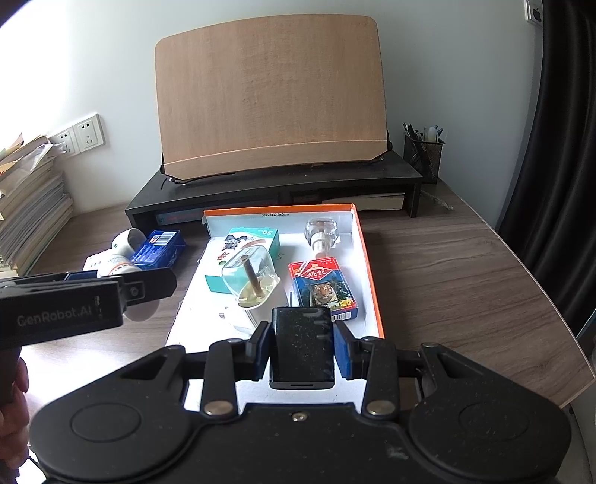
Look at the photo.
Q: How far away from the viewer does the surface at x=399, y=320 sit?
A: Approx. 294mm.
Q: Which is closest to the camera between the surface at x=279, y=76 and the surface at x=413, y=305?
A: The surface at x=413, y=305.
Q: Distance from the surface at x=195, y=308 to the surface at x=161, y=136?
A: Approx. 311mm.
Q: Of the two, the surface at x=195, y=308 and the surface at x=259, y=121, which one is farther back?
A: The surface at x=259, y=121.
Q: Tell me how far into the scene the surface at x=242, y=196 sits, measured from the camera.
A: Approx. 407mm.
Q: Give me the range from the camera to the surface at x=161, y=136.
A: Approx. 409mm.
Q: how far is the surface at x=242, y=196 from the surface at x=413, y=305 in real life
A: Approx. 285mm.
